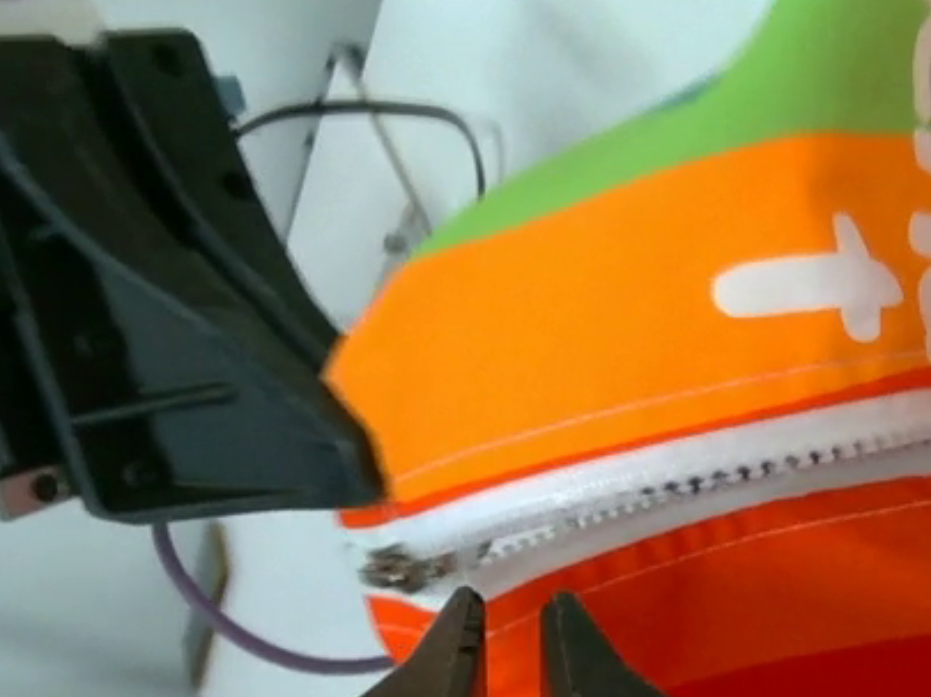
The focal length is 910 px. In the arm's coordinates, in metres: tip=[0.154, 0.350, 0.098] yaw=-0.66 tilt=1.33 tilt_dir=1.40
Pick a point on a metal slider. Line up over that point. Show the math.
Metal slider: pixel (408, 569)
Where the gripper would land: (652, 613)
Error right in the image ≈ -0.017 m
Error up in the image ≈ 0.009 m
Image right, in the arm's axes = (cos(yaw), sin(yaw)) = (cos(-0.66), sin(-0.66)) = (0.790, -0.613)
Image up, in the arm's axes = (-sin(yaw), cos(yaw)) = (0.613, 0.790)
Move = error right × image right + error up × image up = -0.017 × (0.790, -0.613) + 0.009 × (0.613, 0.790) = (-0.008, 0.018) m
New position = tip + move = (0.154, 0.350) + (-0.008, 0.018) = (0.146, 0.368) m
Distance to move = √((-0.008)² + 0.018²) = 0.01970 m
Already lined up (within 0.02 m)? 0.01970 < 0.02, so yes
